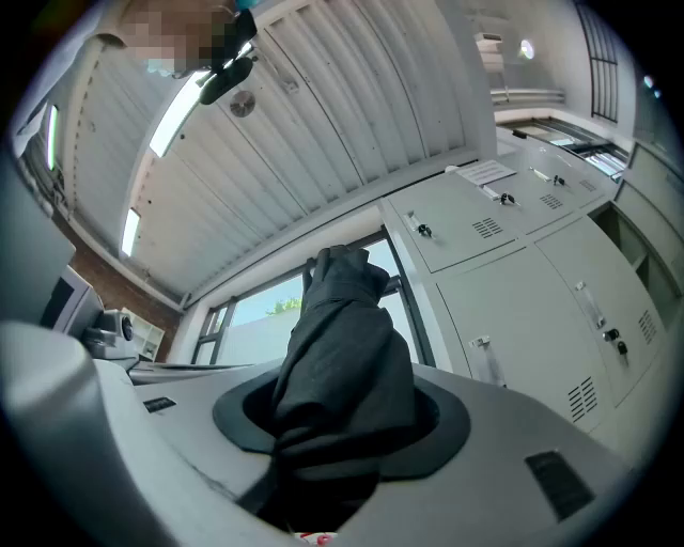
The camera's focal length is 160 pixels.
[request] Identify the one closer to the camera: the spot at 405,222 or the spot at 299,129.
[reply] spot at 405,222
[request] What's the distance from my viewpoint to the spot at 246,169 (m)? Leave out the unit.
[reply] 1.31
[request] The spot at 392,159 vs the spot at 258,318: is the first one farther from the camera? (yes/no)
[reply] no
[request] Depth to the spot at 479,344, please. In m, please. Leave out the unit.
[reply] 0.23
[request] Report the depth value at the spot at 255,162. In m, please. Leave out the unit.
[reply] 1.28
